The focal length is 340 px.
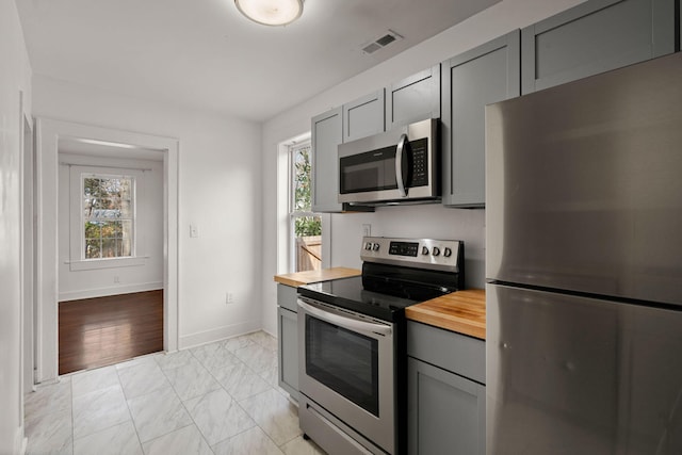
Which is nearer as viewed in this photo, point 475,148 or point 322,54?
point 475,148

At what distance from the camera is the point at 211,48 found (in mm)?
2270

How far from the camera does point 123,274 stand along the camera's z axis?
19.3 feet

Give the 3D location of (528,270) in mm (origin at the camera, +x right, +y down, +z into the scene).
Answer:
(542, 124, 992)

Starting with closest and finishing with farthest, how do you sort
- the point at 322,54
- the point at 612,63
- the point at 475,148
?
the point at 612,63 < the point at 475,148 < the point at 322,54

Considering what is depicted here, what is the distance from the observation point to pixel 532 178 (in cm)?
98

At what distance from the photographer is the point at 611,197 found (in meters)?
0.84

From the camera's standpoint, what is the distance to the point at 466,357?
4.29ft

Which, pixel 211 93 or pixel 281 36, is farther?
pixel 211 93

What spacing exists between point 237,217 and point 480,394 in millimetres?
3134

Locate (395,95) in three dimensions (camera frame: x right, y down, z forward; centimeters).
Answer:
(32, -77, 200)

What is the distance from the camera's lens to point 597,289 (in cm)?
87

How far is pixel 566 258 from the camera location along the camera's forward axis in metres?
0.92

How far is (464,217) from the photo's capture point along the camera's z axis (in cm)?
199

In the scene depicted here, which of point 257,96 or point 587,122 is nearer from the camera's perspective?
point 587,122

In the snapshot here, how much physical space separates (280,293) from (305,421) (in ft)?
2.69

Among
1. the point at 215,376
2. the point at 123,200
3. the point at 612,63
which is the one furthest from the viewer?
the point at 123,200

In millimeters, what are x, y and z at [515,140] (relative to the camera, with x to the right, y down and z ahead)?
(518, -260, 1018)

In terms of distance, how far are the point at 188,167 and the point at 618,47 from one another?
3380mm

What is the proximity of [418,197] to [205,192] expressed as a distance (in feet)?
8.37

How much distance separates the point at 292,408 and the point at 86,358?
221 centimetres

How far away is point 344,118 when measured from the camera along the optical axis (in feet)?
7.68

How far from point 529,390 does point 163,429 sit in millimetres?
2152
